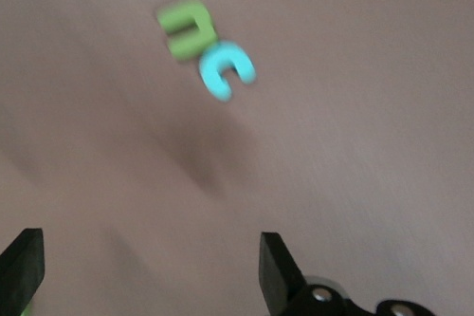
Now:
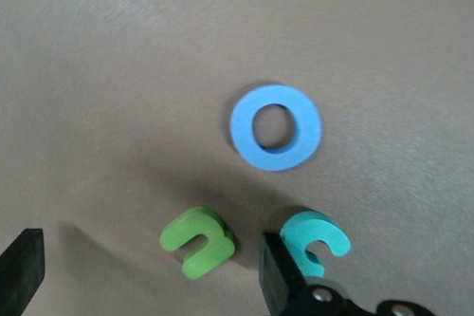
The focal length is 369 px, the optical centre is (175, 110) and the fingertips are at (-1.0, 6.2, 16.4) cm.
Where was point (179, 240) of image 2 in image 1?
[174, 20]
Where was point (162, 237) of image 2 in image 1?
[161, 14]
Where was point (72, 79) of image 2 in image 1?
out of view
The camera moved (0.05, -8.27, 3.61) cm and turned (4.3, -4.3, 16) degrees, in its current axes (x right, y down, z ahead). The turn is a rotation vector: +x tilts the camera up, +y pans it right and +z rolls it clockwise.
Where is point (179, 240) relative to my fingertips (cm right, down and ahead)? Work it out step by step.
Match in image 1: (174, 20)
Lens distortion: small
With the camera's turn undone = (174, 20) rotated by (-4.3, 4.3, -16) degrees = (181, 48)
Disparity in y = 48 - 240 = -192 px
Pixels from centre = 48 - 110 = -62 px
Depth = (focal length * move down - pixels from centre * move ahead) / disparity = (369 * (-8.27) - (-62) * 3.61) / (-192) = (-3051.63 - (-223.82)) / (-192) = -2827.81 / (-192) = 14.7 cm
Right of the camera = (x - centre x) * depth / focal length = (179 - 175) * 14.7 / 369 = 0.2 cm
Down from the camera = (y - centre y) * depth / focal length = (240 - 110) * 14.7 / 369 = 5.2 cm
From the fingertips = (right, down, depth) - fingertips = (0.2, 5.2, 14.7) - (-1.0, 6.2, 16.4) = (1.2, -1.0, -1.7) cm
Is that point where the fingertips would close? maybe
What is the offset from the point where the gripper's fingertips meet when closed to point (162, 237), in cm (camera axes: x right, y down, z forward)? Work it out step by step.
Match in image 1: (161, 14)
Lens distortion: small
With the camera's turn undone = (161, 14) rotated by (-4.3, 4.3, -16) degrees = (167, 47)
Disparity in y = 47 - 237 = -190 px
Pixels from centre = 47 - 110 = -63 px
Depth = (focal length * move down - pixels from centre * move ahead) / disparity = (369 * (-8.27) - (-63) * 3.61) / (-190) = (-3051.63 - (-227.43)) / (-190) = -2824.2 / (-190) = 14.9 cm
Right of the camera = (x - centre x) * depth / focal length = (162 - 175) * 14.9 / 369 = -0.5 cm
Down from the camera = (y - centre y) * depth / focal length = (237 - 110) * 14.9 / 369 = 5.1 cm
From the fingertips = (right, down, depth) - fingertips = (-0.5, 5.1, 14.9) - (-1.0, 6.2, 16.4) = (0.5, -1.1, -1.5) cm
Is that point where the fingertips would close? maybe
